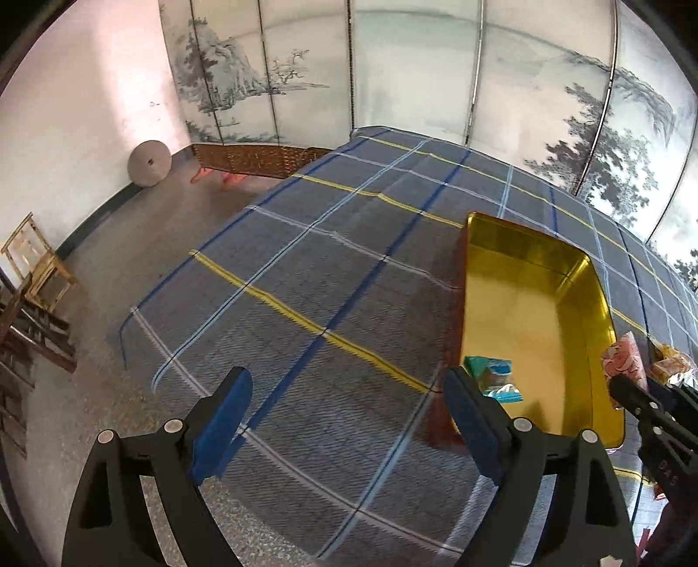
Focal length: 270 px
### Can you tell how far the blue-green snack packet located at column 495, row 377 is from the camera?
From the viewpoint of this photo, the blue-green snack packet located at column 495, row 377 is 17.4 cm away.

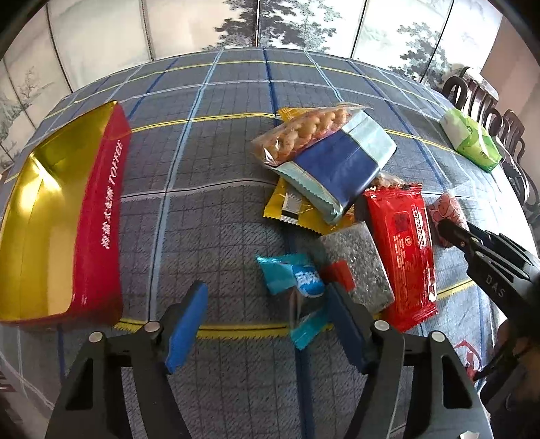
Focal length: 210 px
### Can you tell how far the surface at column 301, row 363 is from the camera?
From the viewpoint of this photo, the surface at column 301, row 363 is 10.8 cm away.

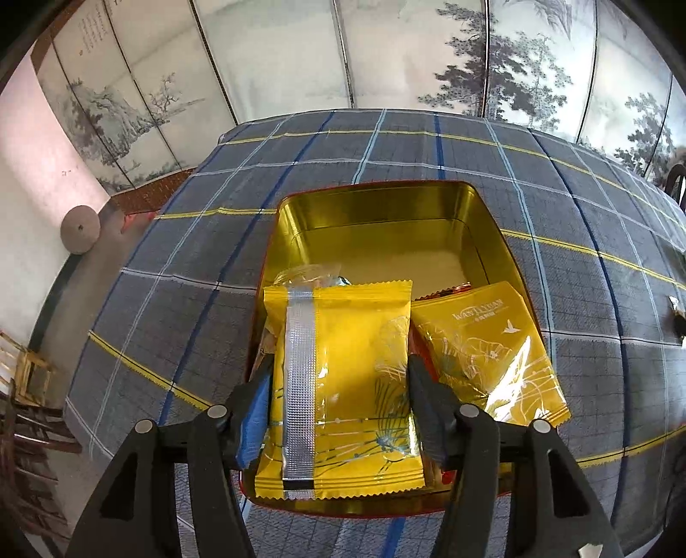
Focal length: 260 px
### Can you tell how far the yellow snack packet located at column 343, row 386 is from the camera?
From the viewpoint of this photo, the yellow snack packet located at column 343, row 386 is 9.9 cm away.

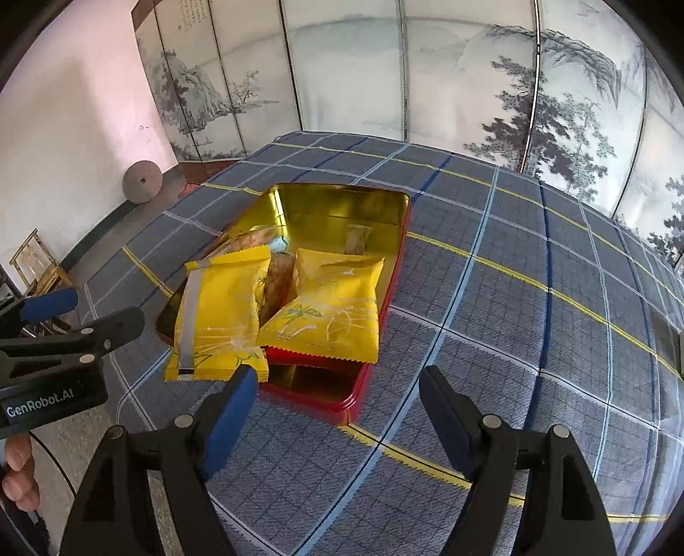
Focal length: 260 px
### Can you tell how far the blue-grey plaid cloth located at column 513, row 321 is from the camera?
From the viewpoint of this photo, the blue-grey plaid cloth located at column 513, row 321 is 20.7 cm away.

